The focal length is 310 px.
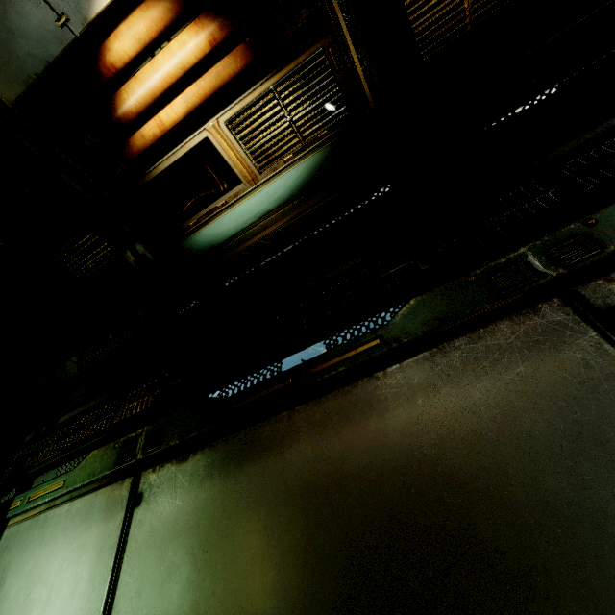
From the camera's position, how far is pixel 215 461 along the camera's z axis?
243 centimetres

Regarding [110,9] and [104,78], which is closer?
[110,9]

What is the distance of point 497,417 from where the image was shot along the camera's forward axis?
1648mm

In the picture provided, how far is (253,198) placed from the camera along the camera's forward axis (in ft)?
12.9

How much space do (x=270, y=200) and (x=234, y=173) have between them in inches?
32.6

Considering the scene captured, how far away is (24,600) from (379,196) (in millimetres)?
4805

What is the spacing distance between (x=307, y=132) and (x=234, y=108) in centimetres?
85

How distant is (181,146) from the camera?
11.8 feet

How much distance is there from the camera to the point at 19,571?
286cm

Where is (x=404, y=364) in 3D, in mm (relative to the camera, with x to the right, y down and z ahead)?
(656, 389, 2090)

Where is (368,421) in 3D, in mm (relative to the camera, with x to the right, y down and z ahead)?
(395, 738, 1992)

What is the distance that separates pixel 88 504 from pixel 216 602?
6.09 ft

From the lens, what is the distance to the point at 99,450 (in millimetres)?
3225

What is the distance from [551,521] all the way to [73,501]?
390 cm

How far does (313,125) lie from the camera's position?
12.4ft

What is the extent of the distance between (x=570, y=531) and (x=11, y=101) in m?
5.39

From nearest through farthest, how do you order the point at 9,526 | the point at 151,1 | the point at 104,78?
1. the point at 151,1
2. the point at 104,78
3. the point at 9,526

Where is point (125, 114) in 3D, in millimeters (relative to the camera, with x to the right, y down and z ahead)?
(-1996, -2112, 3371)

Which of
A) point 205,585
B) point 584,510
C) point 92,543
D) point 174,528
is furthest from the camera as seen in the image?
point 92,543

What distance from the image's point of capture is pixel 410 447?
5.84 feet

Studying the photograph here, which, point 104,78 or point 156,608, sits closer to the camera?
point 156,608

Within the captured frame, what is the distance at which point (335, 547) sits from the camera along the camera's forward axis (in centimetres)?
169

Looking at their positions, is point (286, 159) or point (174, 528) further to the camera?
point (286, 159)
